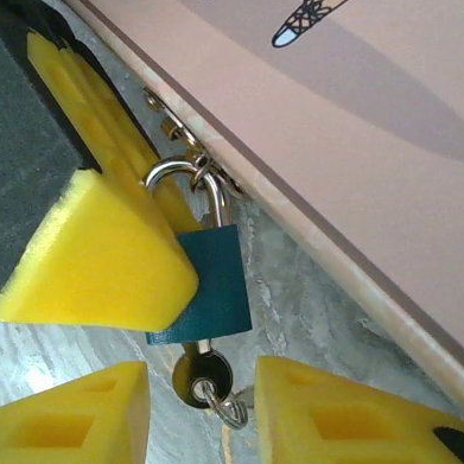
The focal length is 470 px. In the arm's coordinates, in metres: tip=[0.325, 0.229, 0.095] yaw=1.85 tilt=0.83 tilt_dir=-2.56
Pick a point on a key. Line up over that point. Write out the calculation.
Key: at (202, 375)
Spot straight below the gripper: (222, 379)
Error right in the image ≈ -0.005 m
Error up in the image ≈ 0.001 m
Image right, in the arm's axes = (cos(yaw), sin(yaw)) = (cos(1.85), sin(1.85)) = (-0.276, 0.961)
Image up, in the arm's axes = (-sin(yaw), cos(yaw)) = (-0.961, -0.276)
Move = error right × image right + error up × image up = -0.005 × (-0.276, 0.961) + 0.001 × (-0.961, -0.276) = (0.000, -0.005) m
Target = tip + move = (0.325, 0.229) + (0.000, -0.005) = (0.325, 0.224) m
Length of the move = √(0.000² + (-0.005)²) = 0.005 m
Already lined up (within 0.02 m)? 0.005 < 0.02, so yes
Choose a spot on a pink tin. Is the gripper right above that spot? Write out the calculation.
Pink tin: at (386, 122)
Spot straight below the gripper: (222, 379)
Error right in the image ≈ 0.041 m
Error up in the image ≈ 0.044 m
Image right, in the arm's axes = (cos(yaw), sin(yaw)) = (cos(1.85), sin(1.85)) = (-0.276, 0.961)
Image up, in the arm's axes = (-sin(yaw), cos(yaw)) = (-0.961, -0.276)
Move = error right × image right + error up × image up = 0.041 × (-0.276, 0.961) + 0.044 × (-0.961, -0.276) = (-0.054, 0.027) m
Target = tip + move = (0.325, 0.229) + (-0.054, 0.027) = (0.271, 0.256) m
Length of the move = √((-0.054)² + 0.027²) = 0.060 m
Lined up (within 0.02 m)? 0.060 ≥ 0.02, so no
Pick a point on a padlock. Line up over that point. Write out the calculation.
Padlock: at (214, 277)
Spot straight below the gripper: (222, 379)
Error right in the image ≈ 0.002 m
Error up in the image ≈ 0.022 m
Image right, in the arm's axes = (cos(yaw), sin(yaw)) = (cos(1.85), sin(1.85)) = (-0.276, 0.961)
Image up, in the arm's axes = (-sin(yaw), cos(yaw)) = (-0.961, -0.276)
Move = error right × image right + error up × image up = 0.002 × (-0.276, 0.961) + 0.022 × (-0.961, -0.276) = (-0.022, -0.004) m
Target = tip + move = (0.325, 0.229) + (-0.022, -0.004) = (0.303, 0.225) m
Length of the move = √((-0.022)² + (-0.004)²) = 0.022 m
Already lined up (within 0.02 m)? 0.022 ≥ 0.02, so no
